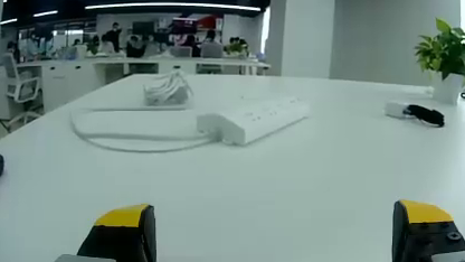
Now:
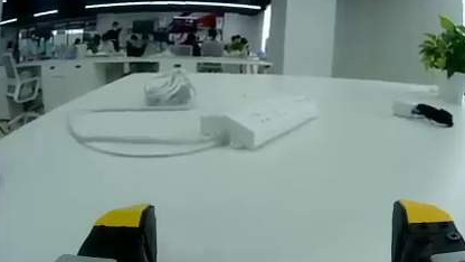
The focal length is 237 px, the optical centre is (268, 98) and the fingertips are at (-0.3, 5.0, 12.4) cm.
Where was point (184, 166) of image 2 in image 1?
[180, 160]
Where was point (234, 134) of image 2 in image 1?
[226, 132]
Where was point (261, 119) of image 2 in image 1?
[252, 118]
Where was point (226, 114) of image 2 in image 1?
[221, 113]
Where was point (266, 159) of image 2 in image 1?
[260, 157]
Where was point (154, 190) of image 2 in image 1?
[154, 187]
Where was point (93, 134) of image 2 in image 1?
[95, 131]
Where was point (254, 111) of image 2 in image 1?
[248, 111]
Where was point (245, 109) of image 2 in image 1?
[240, 109]
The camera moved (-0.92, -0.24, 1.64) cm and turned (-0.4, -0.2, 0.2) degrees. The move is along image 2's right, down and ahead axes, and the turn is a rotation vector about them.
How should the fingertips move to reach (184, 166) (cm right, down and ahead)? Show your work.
Match in image 1: (180, 160)
Lens distortion: small
Without the rotation = (180, 160) rotated by (0.4, 0.2, -0.2) degrees = (181, 158)
Disparity in y = 158 - 166 = -8 px, too small to triangulate
Depth: about 21.3 cm
Right of the camera: about -8.1 cm
Down from the camera: about 6.6 cm
Offset = (right, down, depth) - fingertips = (-8.1, 6.6, 21.3) - (-0.3, 5.0, 12.4) = (-7.8, 1.6, 8.9) cm
If I closed now, would that point be between the fingertips? no
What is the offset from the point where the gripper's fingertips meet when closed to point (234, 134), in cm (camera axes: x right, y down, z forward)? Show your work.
Match in image 1: (226, 132)
Lens distortion: small
Without the rotation = (226, 132) rotated by (0.4, 0.2, -0.2) degrees = (227, 130)
Disparity in x = 227 - 234 = -7 px, too small to triangulate
Depth: about 28.4 cm
Right of the camera: about -4.2 cm
Down from the camera: about 4.4 cm
Offset = (right, down, depth) - fingertips = (-4.2, 4.4, 28.4) - (-0.3, 5.0, 12.4) = (-3.9, -0.6, 16.0) cm
If I closed now, would that point be between the fingertips? no
